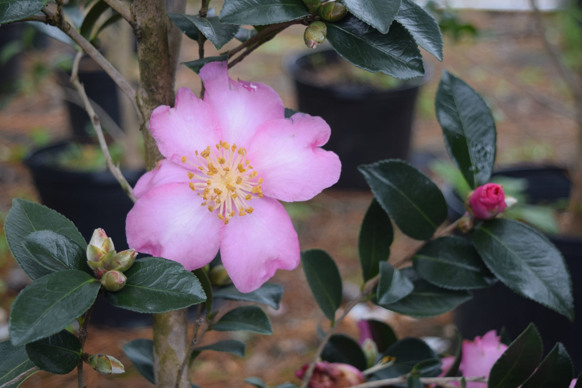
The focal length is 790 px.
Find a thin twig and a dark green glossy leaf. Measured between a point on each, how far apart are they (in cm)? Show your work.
Thin twig: pixel (99, 129), depth ≈ 30.7 cm
Dark green glossy leaf: pixel (466, 129), depth ≈ 31.6 cm
Gap in the image plane ≈ 14.4 cm
Depth gap = 31.6 - 30.7 = 0.9 cm
Straight-line distance = √(gap in the image plane² + depth gap²) = √(14.4² + 0.9²) = 14.4 cm
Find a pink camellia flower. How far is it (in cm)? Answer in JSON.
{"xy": [229, 179], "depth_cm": 29.4}
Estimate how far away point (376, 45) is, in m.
0.279
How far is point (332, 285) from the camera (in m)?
0.330
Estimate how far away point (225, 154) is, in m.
0.294
